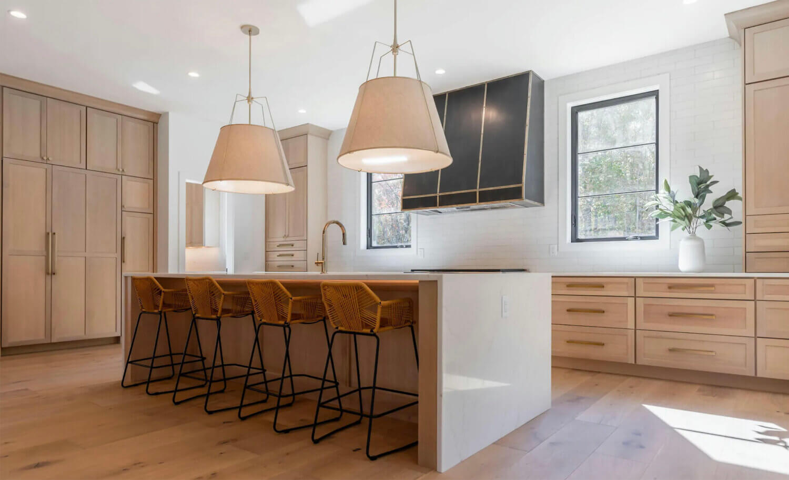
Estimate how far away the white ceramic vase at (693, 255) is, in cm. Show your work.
Edge pixels: (691, 234), (691, 272)
Real size ≈ 29.1 cm
Size in pixels = 272 − 234 = 38 px
Focal length ≈ 510 px
Depth = focal length × real size / size in pixels = 510 × 29.1 / 38 = 390.6 cm
